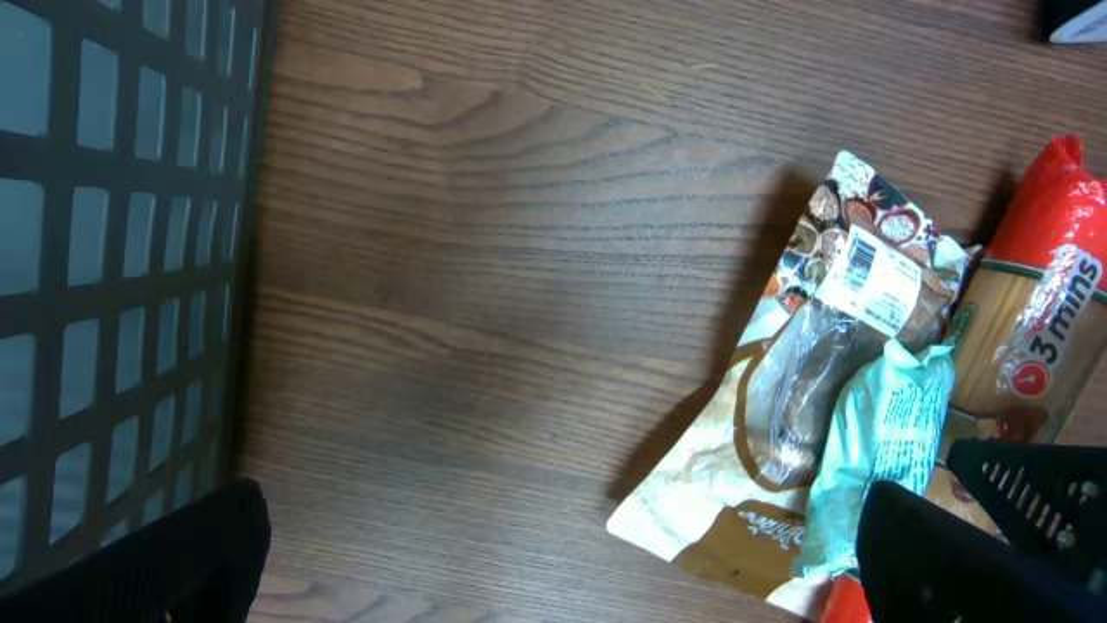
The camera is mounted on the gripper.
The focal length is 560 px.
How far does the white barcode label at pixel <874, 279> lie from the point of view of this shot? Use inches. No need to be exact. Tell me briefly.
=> About 11 in from the camera.
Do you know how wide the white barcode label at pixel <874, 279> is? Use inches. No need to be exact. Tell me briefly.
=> 2 in, roughly.
